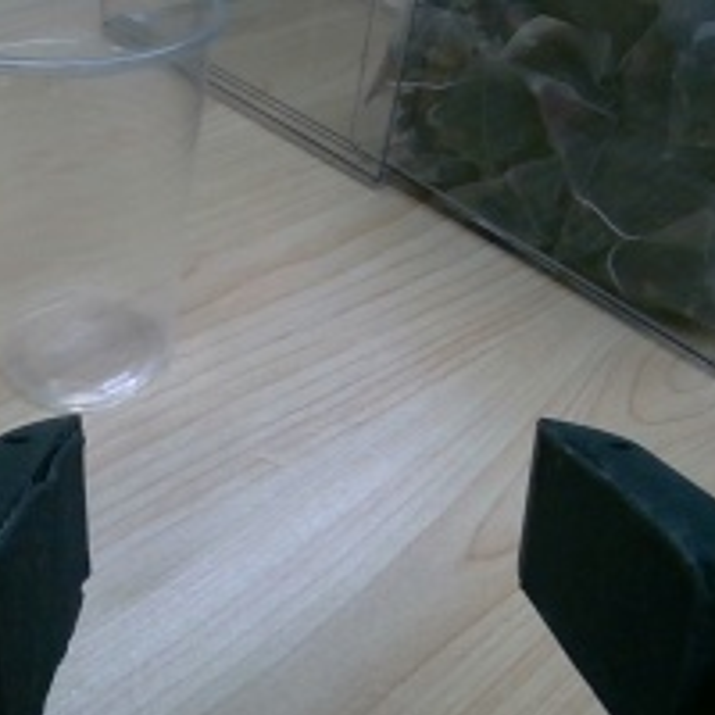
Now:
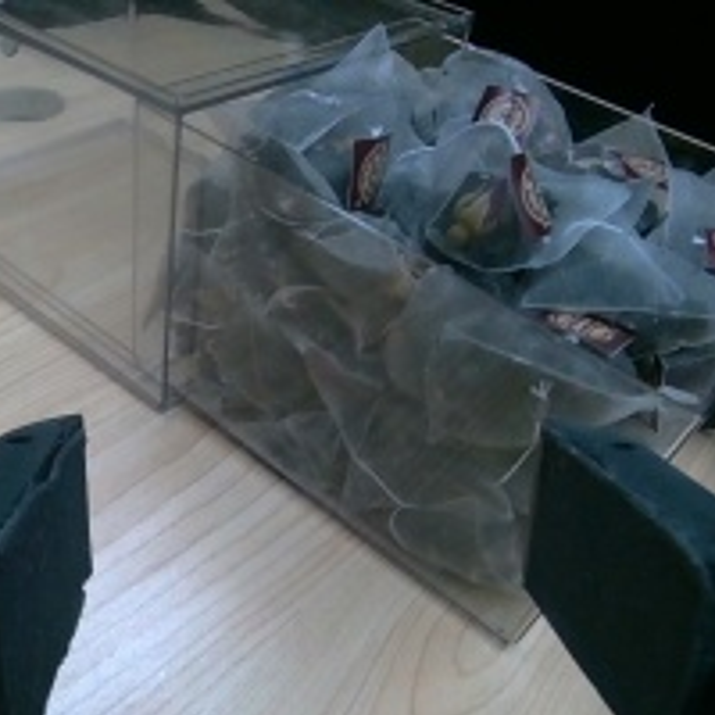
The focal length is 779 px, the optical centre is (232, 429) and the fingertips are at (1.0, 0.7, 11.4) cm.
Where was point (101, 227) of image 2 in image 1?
out of view
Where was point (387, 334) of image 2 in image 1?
[634, 49]
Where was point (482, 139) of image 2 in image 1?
out of view
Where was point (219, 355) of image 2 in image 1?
[443, 120]
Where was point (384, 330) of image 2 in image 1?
[631, 46]
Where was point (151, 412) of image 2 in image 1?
[364, 189]
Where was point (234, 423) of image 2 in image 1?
[448, 190]
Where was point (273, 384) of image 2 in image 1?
[498, 136]
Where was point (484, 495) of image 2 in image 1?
out of view
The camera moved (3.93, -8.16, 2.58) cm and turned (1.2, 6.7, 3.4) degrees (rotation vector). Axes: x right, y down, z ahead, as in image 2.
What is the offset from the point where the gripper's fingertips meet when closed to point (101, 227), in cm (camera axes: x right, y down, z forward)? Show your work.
In image 1: out of view, so can't triangulate
Depth ≈ 24.7 cm
Right of the camera = (x − centre x) × depth / focal length = (101 − 232) × 24.7 / 779 = -4.2 cm
Down from the camera = (y − centre y) × depth / focal length = (227 − 429) × 24.7 / 779 = -6.4 cm
Offset = (right, down, depth) − fingertips = (-4.2, -6.4, 24.7) − (1.0, 0.7, 11.4) = (-5.2, -7.1, 13.3) cm
Is that point where the fingertips would close? no
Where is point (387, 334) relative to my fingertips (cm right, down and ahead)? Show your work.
In image 1: (634, 49)
Lens distortion: small
Without the rotation = (634, 49) rotated by (-1.2, -6.7, -3.4) degrees = (501, 68)
Parallax in y = 68 − 334 = -266 px
Pixels from centre = 68 − 429 = -361 px
Depth = (focal length × move down − pixels from centre × move ahead) / parallax = (779 × (-8.16) − (-361) × 2.58) / (-266) = (-6356.64 − (-931.38)) / (-266) = -5425.26 / (-266) = 20.4 cm
Right of the camera = (x − centre x) × depth / focal length = (387 − 232) × 20.4 / 779 = 4.1 cm
Down from the camera = (y − centre y) × depth / focal length = (334 − 429) × 20.4 / 779 = -2.5 cm
Offset = (right, down, depth) − fingertips = (4.1, -2.5, 20.4) − (1.0, 0.7, 11.4) = (3.1, -3.2, 9.0) cm
Is that point where the fingertips would close? no
